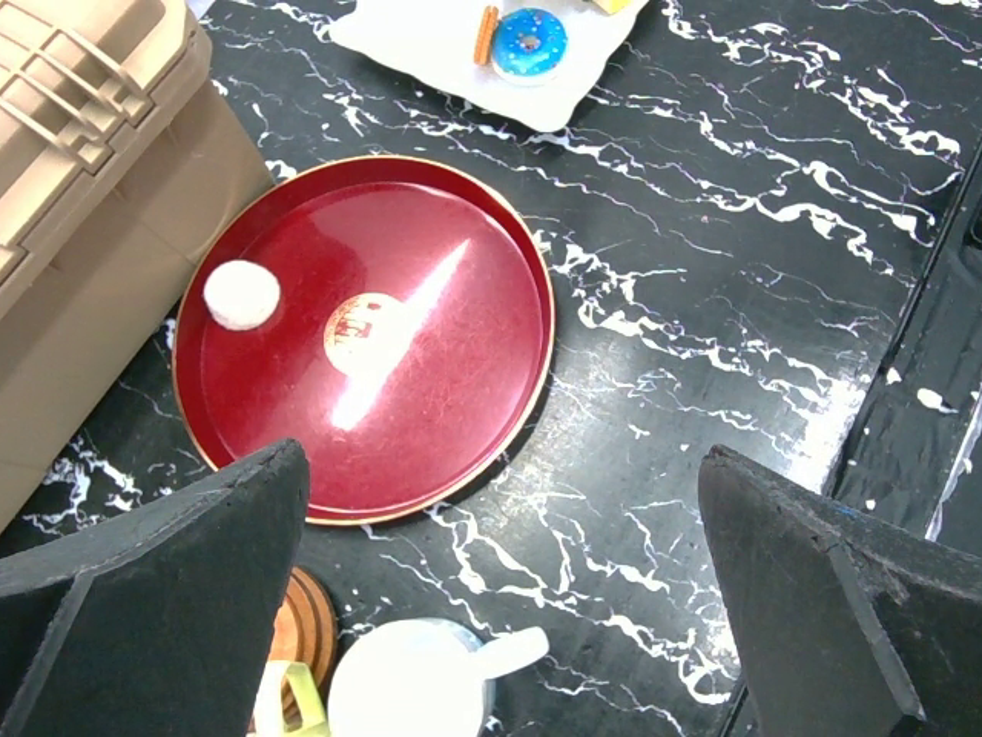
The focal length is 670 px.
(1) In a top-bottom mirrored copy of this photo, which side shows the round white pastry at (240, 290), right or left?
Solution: left
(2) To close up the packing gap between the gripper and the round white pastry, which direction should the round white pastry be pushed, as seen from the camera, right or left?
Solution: right
